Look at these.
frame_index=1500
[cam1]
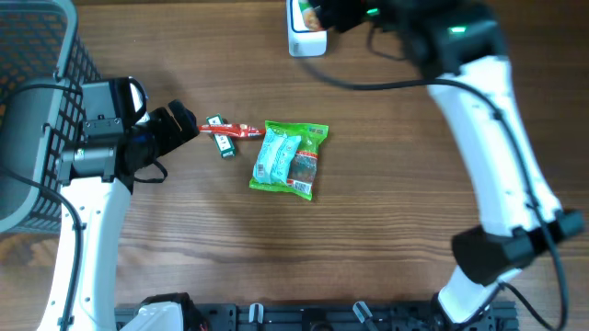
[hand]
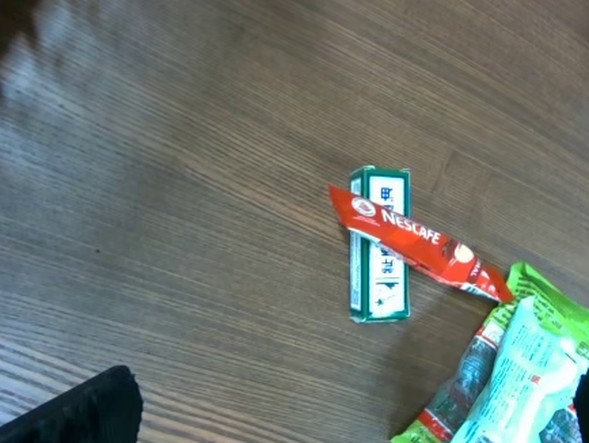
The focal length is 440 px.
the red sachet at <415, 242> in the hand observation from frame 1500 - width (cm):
2.5
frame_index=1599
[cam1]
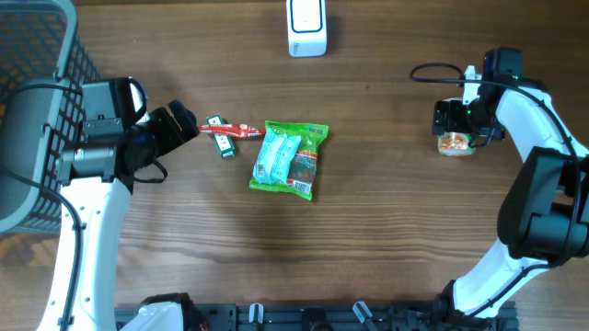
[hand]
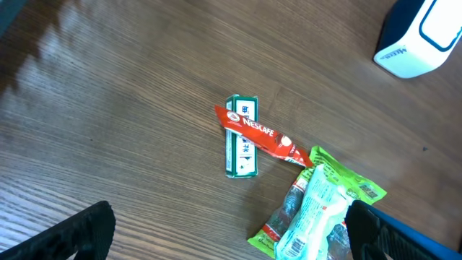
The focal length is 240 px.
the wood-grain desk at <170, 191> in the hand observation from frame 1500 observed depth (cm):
26.2
